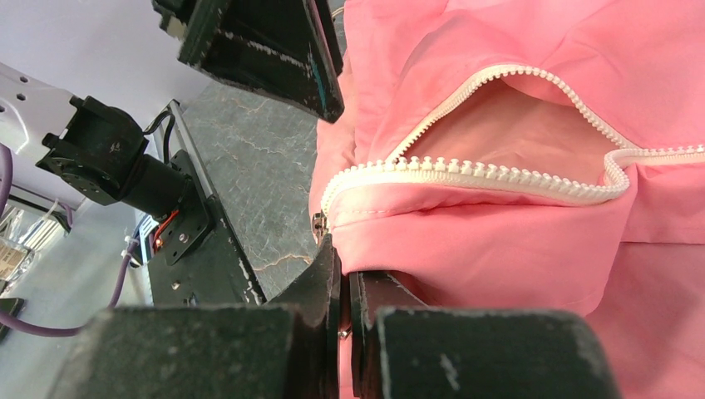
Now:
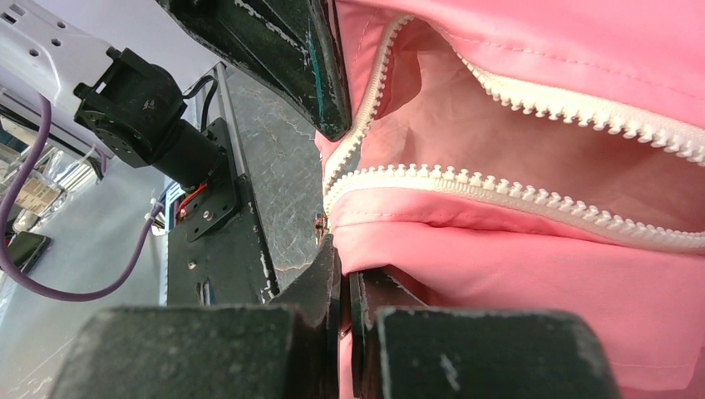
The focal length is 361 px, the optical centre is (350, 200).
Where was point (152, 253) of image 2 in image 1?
[134, 286]
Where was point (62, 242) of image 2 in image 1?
[37, 299]
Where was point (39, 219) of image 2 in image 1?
[7, 283]
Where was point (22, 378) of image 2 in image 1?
out of view
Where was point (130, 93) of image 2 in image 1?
[92, 135]
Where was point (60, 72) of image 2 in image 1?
[27, 125]
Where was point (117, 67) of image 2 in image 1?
[79, 114]
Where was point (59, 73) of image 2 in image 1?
[27, 126]
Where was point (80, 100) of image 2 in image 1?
[48, 150]
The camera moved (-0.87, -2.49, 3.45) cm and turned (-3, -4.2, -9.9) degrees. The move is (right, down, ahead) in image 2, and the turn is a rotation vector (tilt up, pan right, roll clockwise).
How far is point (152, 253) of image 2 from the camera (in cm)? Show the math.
Same point in image 1: (134, 286)
Lens distortion: small
Without the rotation = (134, 286) rotated by (3, 4.2, 9.9) degrees = (161, 229)
Parallax in y = 229 - 253 = -24 px
Pixels from centre = 229 - 200 = 29 px
Depth = (focal length × move down - pixels from centre × move ahead) / parallax = (361 × (-2.49) - 29 × 3.45) / (-24) = (-898.89 - 100.05) / (-24) = -998.94 / (-24) = 41.6 cm
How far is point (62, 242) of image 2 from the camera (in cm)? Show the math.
Same point in image 1: (37, 299)
Lens distortion: small
Without the rotation = (37, 299) rotated by (3, 4.2, 9.9) degrees = (73, 225)
Parallax in y = 225 - 242 = -17 px
Pixels from centre = 225 - 200 = 25 px
Depth = (focal length × move down - pixels from centre × move ahead) / parallax = (361 × (-2.49) - 25 × 3.45) / (-17) = (-898.89 - 86.25) / (-17) = -985.14 / (-17) = 57.9 cm
